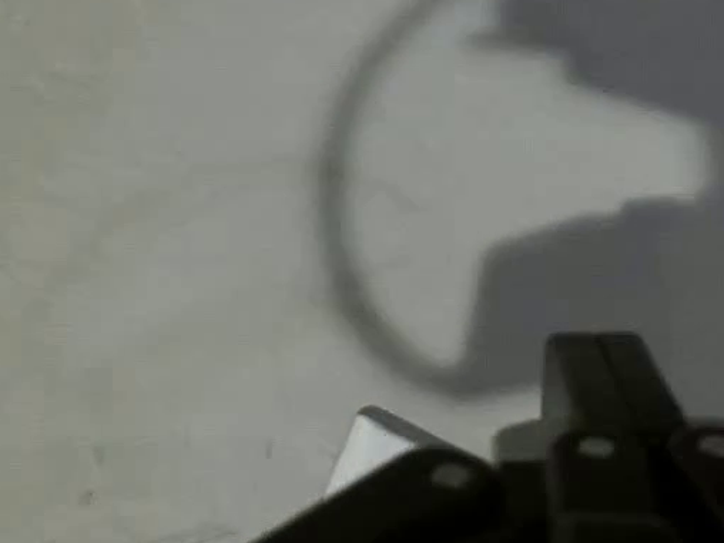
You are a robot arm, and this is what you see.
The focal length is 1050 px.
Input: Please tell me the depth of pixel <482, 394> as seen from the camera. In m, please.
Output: Somewhere near 0.284 m.
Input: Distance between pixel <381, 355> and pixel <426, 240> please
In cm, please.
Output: Best guess: 4.0 cm.
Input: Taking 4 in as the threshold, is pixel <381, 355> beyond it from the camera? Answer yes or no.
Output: yes
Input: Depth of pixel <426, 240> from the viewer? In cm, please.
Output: 29.9 cm, roughly.
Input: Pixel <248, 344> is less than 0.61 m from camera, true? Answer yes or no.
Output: yes
